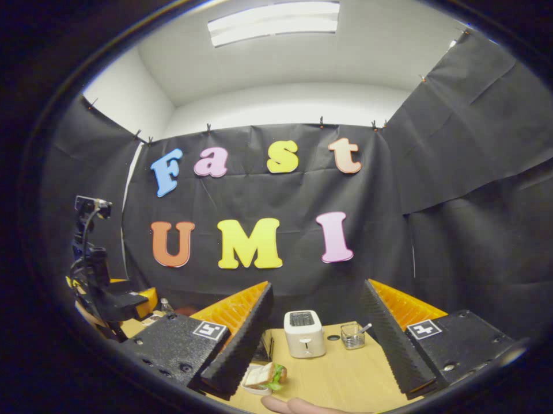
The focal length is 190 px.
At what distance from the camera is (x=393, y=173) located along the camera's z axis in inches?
39.94

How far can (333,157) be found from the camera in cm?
110.0

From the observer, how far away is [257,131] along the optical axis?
1.196 meters

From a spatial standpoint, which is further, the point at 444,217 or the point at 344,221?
the point at 344,221

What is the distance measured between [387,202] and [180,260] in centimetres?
131.3

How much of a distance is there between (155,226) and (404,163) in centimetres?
164.6

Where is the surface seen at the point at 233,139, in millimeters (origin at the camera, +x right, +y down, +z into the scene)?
(-313, -523, 1182)

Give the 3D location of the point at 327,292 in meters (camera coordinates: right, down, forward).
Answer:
(0.252, 0.516, 0.858)

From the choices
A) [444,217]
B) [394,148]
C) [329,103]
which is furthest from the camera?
[329,103]

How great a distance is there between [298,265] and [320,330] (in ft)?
1.510

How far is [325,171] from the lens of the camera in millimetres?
1068

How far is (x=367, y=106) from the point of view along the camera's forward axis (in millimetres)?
1504

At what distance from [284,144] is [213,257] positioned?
89.9 cm

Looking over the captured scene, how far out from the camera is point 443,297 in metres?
0.504

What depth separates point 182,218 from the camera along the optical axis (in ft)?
3.447

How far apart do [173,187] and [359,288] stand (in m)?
1.354

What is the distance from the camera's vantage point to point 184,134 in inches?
48.27

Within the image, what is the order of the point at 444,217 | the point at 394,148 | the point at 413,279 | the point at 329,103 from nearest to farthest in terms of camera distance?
1. the point at 444,217
2. the point at 413,279
3. the point at 394,148
4. the point at 329,103

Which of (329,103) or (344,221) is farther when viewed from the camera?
(329,103)

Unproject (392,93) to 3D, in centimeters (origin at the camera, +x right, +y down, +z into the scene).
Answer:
(136.8, -169.1, 157.7)

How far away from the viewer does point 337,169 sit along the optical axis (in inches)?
41.92

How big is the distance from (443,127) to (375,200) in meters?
0.641

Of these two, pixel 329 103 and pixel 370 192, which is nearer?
pixel 370 192
